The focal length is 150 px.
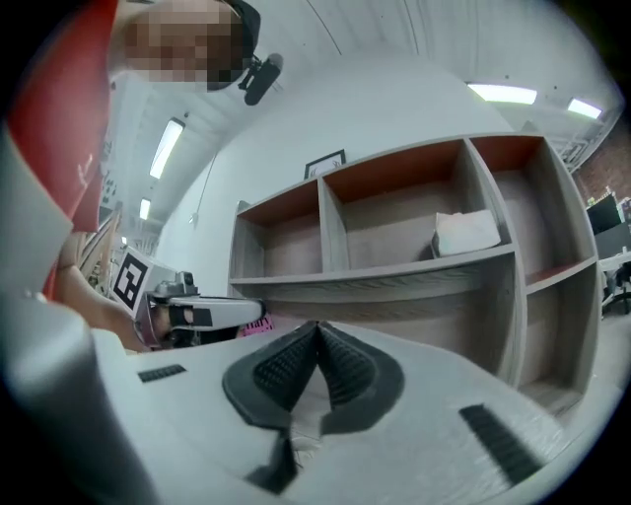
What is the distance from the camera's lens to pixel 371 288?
322 millimetres

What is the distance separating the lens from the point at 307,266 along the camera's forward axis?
433 mm

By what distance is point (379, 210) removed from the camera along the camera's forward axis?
1.198 feet

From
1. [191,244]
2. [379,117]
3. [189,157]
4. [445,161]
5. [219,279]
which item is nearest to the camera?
[445,161]

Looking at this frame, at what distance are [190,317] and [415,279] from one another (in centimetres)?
37.2

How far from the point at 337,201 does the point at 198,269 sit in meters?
1.06

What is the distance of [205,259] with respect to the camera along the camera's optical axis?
84.3 cm

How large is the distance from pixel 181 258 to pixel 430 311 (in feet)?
6.10

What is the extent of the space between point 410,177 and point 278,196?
1.076ft

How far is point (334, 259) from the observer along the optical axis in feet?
0.92

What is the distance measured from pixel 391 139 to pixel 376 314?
0.51 m

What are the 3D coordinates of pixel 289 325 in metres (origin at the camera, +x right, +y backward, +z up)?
(-0.085, -0.424, -0.239)

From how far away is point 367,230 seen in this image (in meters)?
0.37

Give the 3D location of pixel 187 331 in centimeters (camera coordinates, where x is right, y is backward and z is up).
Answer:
(-14.4, -12.2, -9.3)

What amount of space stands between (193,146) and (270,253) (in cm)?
250.6

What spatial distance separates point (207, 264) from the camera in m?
0.81

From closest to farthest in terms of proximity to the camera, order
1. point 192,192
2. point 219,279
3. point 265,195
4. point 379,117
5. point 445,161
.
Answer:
point 445,161
point 379,117
point 265,195
point 219,279
point 192,192

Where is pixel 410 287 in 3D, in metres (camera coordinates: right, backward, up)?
(0.199, -0.282, -0.083)

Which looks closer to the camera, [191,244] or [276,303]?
[276,303]

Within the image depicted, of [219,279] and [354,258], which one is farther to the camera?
[219,279]

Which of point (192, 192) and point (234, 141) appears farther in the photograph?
point (192, 192)

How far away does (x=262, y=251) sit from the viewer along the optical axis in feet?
1.71

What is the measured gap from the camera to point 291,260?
467mm
